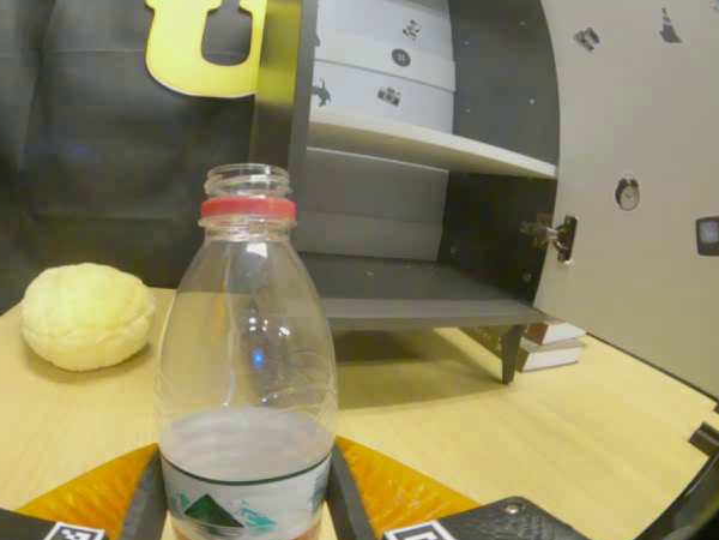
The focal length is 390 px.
Find the distance between the surface at [410, 184] and the camera.

About 70.4 centimeters

how far away is the surface at [447, 84] from the surface at [346, 4]

About 27.6 centimeters

Determine whether the surface at [411, 436] is positioned at a distance of less than 20 centimeters from the camera.

No

camera to the surface at [523, 149] distance pls

About 56.8 centimeters

Compute the norm of the vector from the surface at [410, 184] to the surface at [289, 61].

About 40.3 centimeters

Pick the nearer of the surface at [346, 4] and the surface at [447, 84].

The surface at [346, 4]

What's the camera depth reading for the surface at [128, 420]?

About 32.0 centimeters

